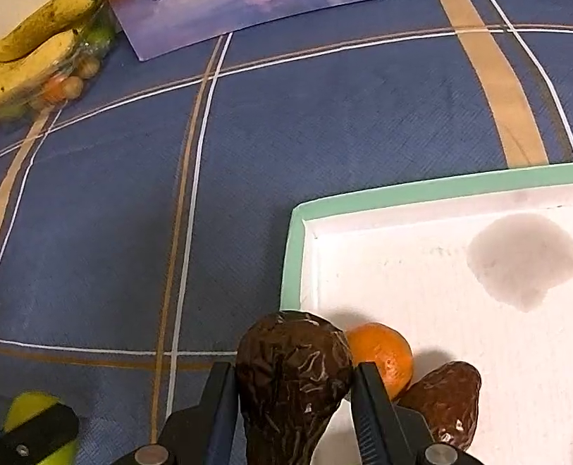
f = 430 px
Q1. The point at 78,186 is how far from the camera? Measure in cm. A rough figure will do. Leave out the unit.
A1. 32

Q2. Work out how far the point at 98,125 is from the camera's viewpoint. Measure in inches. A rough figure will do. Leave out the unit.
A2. 14

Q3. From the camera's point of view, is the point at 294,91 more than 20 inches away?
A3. No.

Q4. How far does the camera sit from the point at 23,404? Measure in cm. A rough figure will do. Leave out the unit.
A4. 18

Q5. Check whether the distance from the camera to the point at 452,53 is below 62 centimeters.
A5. Yes.

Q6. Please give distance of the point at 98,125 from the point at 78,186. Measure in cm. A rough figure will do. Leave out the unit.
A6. 7

